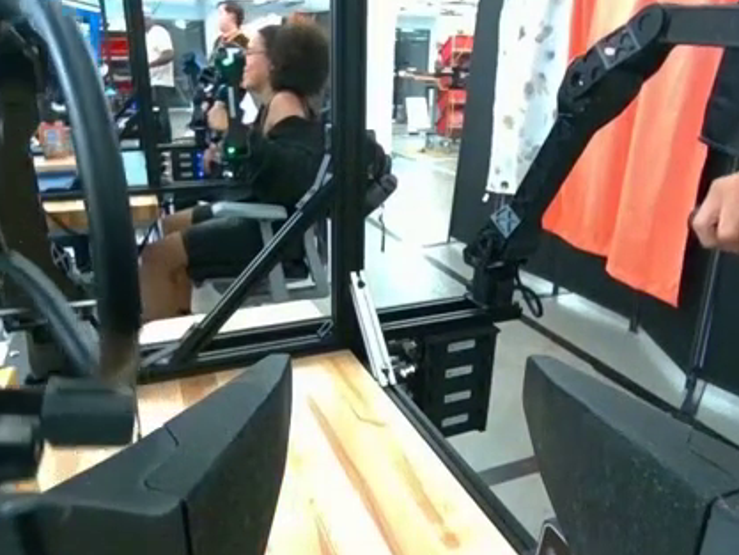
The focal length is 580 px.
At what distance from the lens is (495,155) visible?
4.161 metres

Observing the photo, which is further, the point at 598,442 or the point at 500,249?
the point at 500,249

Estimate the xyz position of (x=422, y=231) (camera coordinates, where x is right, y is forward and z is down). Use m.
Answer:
(0.426, 4.642, -0.371)

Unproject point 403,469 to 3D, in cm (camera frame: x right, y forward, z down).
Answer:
(3.3, 57.0, 19.1)

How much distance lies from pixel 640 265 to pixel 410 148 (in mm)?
2384

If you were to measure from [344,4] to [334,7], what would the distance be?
0.043 ft

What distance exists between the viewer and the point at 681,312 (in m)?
2.850

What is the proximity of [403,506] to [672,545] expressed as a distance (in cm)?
48.7

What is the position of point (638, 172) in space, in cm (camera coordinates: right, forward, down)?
(128.9, 275.6, -50.1)

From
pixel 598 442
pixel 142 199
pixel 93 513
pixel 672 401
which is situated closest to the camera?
pixel 93 513

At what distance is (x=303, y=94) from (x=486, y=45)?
2370 millimetres

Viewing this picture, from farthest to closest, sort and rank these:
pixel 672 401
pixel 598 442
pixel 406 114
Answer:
pixel 406 114, pixel 672 401, pixel 598 442

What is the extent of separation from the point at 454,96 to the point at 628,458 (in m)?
4.842

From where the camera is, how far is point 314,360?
2.566ft

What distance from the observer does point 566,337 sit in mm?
3295

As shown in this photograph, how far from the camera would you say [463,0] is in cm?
443.3

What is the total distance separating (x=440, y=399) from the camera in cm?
90.0

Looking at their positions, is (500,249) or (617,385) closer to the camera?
(500,249)

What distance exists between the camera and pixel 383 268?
379.2cm

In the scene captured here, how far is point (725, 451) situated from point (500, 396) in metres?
2.550

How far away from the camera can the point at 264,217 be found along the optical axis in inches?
83.50

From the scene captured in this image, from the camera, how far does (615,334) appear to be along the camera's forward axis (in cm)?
336.3

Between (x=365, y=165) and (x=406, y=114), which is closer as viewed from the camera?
(x=365, y=165)
